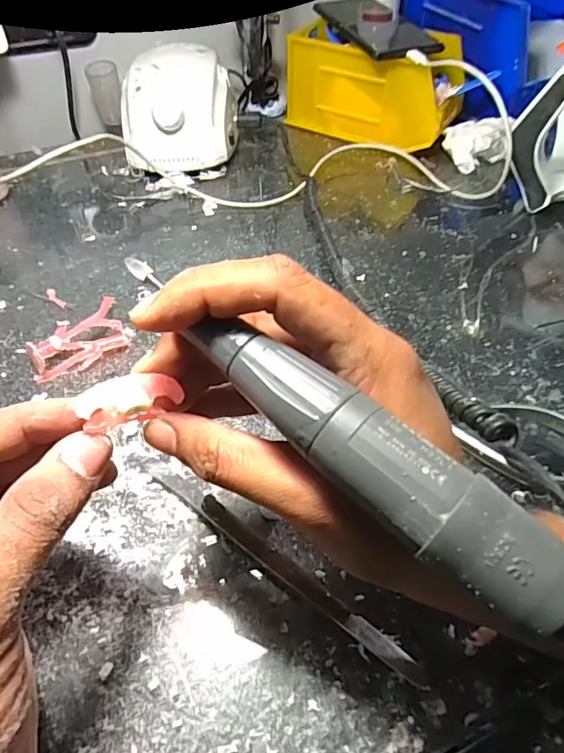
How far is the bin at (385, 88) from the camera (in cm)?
53.4
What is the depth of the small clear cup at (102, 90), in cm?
50.8
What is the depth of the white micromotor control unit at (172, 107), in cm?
49.8
